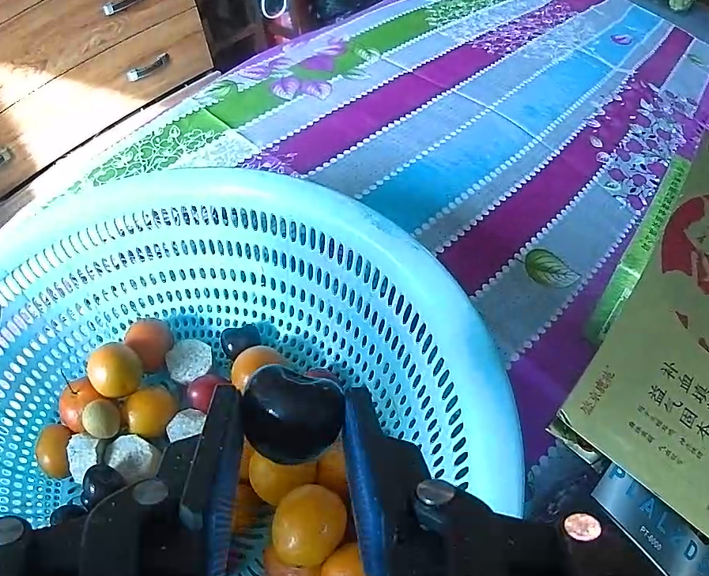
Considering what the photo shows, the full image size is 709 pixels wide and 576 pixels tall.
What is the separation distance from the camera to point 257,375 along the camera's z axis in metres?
0.117

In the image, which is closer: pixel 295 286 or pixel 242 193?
pixel 242 193

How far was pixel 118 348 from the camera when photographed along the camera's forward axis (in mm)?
279

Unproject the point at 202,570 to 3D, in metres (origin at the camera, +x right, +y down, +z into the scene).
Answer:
(-0.022, 0.044, 0.063)

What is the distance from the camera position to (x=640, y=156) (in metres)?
0.455

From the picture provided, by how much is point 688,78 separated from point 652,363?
61.1cm

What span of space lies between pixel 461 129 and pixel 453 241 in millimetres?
153

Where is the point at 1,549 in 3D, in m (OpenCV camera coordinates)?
(-0.052, 0.041, 0.052)

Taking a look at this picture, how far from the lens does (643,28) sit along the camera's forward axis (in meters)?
0.650

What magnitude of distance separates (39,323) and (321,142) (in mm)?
313

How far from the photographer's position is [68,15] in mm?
767

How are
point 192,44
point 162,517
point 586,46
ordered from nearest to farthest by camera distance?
point 162,517, point 586,46, point 192,44

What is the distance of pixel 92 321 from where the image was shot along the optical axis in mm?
311

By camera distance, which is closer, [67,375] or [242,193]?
[242,193]

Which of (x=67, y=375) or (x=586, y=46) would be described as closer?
(x=67, y=375)

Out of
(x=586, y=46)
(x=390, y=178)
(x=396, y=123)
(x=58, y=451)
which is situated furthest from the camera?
(x=586, y=46)

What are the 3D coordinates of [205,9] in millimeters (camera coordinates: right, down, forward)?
(-374, -736, 1085)

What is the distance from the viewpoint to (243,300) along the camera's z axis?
0.325 m

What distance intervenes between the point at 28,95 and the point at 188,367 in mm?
893

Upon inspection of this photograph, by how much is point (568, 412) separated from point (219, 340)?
230 millimetres

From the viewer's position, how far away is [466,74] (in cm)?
53.9

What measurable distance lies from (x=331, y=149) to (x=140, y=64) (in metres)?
0.785

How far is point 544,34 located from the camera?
0.609 m
